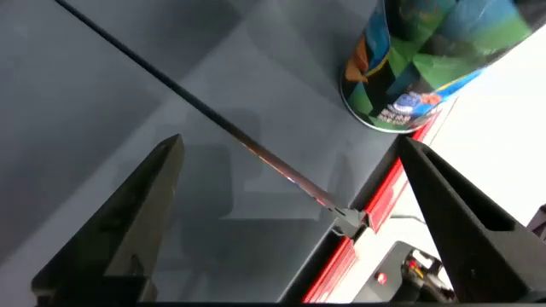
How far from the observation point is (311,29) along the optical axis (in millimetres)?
200

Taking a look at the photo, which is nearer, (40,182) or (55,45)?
(40,182)

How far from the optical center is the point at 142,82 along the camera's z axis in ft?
0.621

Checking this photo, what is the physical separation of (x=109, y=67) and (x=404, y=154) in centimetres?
19.2

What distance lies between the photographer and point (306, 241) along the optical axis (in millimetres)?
158

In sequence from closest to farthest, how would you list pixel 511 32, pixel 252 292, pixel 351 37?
pixel 511 32, pixel 252 292, pixel 351 37

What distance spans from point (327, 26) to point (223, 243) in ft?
0.534

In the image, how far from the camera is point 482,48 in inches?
4.05

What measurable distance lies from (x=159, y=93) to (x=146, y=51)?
0.035 m

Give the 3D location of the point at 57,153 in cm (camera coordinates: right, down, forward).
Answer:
(-13.3, -0.4, 17.4)

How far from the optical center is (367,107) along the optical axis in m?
0.168

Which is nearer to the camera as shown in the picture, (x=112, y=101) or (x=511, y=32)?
(x=511, y=32)

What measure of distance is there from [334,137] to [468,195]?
3.48 inches

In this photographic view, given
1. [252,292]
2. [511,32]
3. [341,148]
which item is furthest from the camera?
[341,148]

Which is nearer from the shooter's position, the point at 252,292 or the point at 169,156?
the point at 169,156

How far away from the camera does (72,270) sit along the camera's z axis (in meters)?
0.067

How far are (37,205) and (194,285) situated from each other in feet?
0.345

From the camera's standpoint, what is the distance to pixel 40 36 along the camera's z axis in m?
0.199

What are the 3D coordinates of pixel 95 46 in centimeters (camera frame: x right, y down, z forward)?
(-12.4, -8.0, 19.7)

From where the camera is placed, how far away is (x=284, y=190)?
0.167 meters

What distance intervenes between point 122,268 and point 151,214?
0.070 feet

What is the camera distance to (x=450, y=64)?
114mm

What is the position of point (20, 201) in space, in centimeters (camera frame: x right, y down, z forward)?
(-14.7, 2.4, 16.6)
